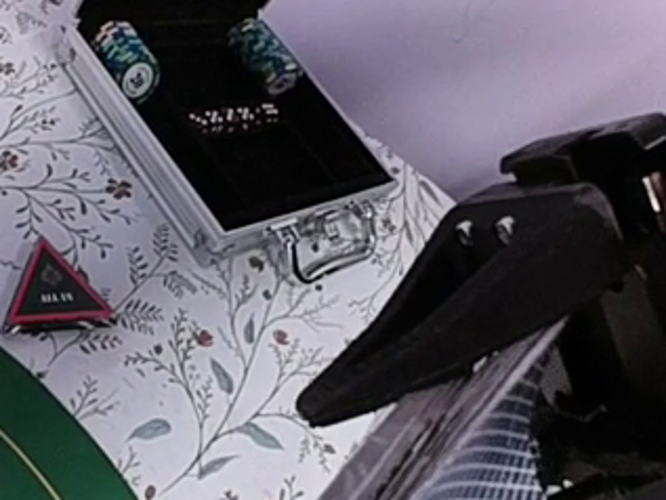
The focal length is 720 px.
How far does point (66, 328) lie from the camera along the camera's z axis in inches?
14.28

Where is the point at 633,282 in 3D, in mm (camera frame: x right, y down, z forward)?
(67, 6, 151)

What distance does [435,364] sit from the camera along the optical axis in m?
0.14

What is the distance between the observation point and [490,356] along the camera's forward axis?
5.69 inches

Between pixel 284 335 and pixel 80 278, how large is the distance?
0.454 ft

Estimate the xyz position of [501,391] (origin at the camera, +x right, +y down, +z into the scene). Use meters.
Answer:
(0.033, 0.027, 0.134)

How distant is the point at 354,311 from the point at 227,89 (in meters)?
0.20

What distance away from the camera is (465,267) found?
183mm

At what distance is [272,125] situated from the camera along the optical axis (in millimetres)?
561

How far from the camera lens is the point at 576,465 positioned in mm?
169

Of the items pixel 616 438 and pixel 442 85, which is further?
pixel 442 85

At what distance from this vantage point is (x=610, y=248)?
0.464ft

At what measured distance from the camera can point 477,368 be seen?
0.14 meters

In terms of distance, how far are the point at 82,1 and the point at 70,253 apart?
0.19 metres

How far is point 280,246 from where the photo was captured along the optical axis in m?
0.49

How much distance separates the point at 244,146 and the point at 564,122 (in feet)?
1.10

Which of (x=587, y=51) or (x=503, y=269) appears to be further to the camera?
(x=587, y=51)

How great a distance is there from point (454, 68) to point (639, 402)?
1.840 feet

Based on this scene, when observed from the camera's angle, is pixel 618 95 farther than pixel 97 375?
Yes

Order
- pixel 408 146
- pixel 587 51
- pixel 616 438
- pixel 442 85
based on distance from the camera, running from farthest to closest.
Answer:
pixel 408 146
pixel 442 85
pixel 587 51
pixel 616 438

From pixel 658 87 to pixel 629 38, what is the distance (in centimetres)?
5.6

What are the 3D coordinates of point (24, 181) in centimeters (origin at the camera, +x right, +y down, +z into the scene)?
(-18.7, -4.4, 40.7)

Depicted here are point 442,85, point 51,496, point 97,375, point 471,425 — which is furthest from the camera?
point 442,85
